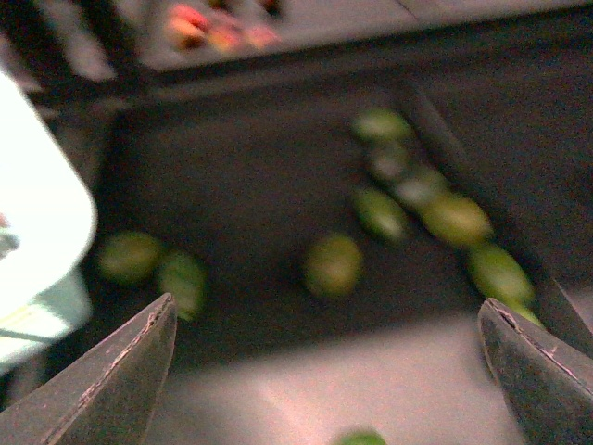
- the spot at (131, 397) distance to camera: 7.7 centimeters.
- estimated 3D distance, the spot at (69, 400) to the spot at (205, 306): 42.8 centimeters.
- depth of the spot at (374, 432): 38.2 centimeters.
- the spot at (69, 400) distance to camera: 6.3 centimeters.
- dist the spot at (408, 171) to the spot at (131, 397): 52.9 centimeters.
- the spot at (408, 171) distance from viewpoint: 55.2 centimeters.
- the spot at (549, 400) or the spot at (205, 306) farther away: The spot at (205, 306).
